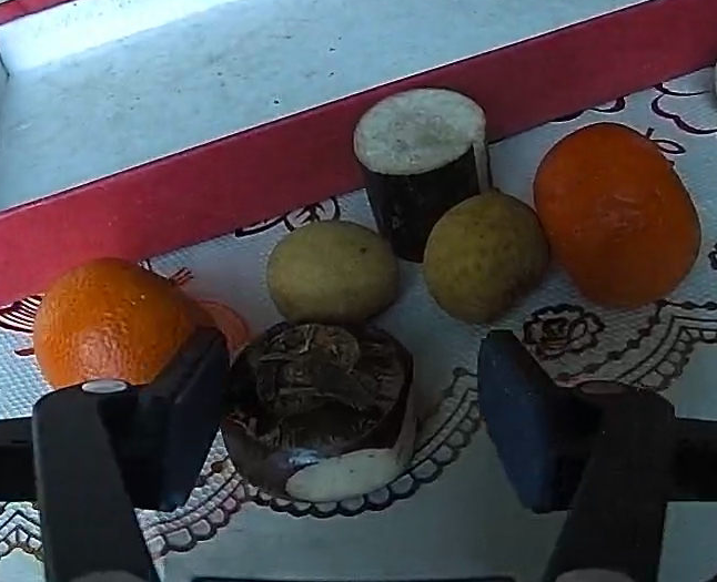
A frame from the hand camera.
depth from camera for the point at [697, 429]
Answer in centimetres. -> Close to 9.9 cm.
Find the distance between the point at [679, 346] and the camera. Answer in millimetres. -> Looks like 180 mm.
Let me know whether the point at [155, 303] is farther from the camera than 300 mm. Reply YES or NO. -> NO.
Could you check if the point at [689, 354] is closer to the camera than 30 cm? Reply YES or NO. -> YES.
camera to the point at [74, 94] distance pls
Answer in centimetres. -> Roughly 32.8 cm.
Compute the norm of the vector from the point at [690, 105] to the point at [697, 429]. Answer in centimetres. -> Somewhere around 18.2 cm.
